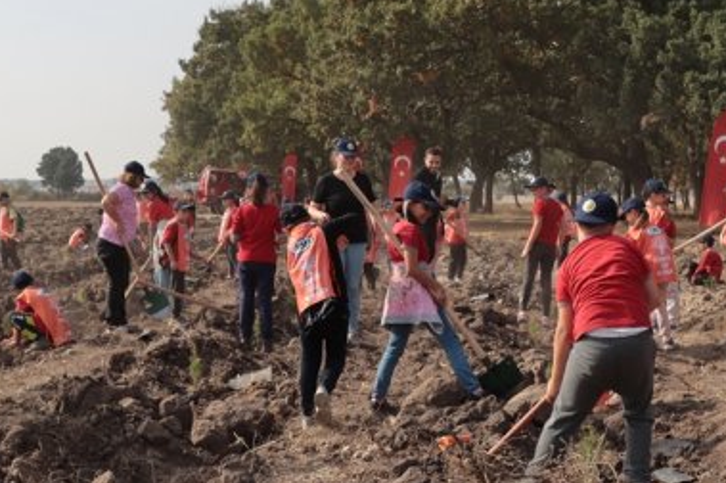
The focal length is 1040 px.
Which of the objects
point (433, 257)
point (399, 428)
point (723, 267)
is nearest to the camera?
point (399, 428)

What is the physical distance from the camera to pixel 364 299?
1386 centimetres

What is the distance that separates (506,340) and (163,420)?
14.1ft

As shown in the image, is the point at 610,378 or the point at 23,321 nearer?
the point at 610,378

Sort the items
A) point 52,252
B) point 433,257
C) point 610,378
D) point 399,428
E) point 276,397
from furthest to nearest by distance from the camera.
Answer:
point 52,252
point 433,257
point 276,397
point 399,428
point 610,378

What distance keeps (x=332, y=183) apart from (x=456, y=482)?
337 centimetres

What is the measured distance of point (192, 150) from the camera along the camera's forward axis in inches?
2372

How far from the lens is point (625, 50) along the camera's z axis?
26404 millimetres

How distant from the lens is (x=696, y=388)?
26.7 ft

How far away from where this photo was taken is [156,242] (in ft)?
41.6

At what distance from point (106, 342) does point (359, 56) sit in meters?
20.5

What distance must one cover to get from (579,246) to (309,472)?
2.18 m

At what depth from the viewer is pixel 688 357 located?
30.8ft

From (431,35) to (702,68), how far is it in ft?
23.8

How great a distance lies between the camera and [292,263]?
274 inches

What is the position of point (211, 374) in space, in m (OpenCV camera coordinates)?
(-1.26, 1.12, 8.80)

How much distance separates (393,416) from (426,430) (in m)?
0.59

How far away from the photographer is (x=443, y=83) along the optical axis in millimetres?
29580

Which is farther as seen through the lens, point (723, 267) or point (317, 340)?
point (723, 267)

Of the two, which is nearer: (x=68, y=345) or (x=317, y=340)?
(x=317, y=340)

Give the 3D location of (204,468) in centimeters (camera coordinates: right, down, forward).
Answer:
(-96, 138, 635)

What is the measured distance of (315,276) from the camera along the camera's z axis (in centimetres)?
679

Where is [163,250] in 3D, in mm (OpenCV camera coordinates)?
(-2262, 106, 12128)
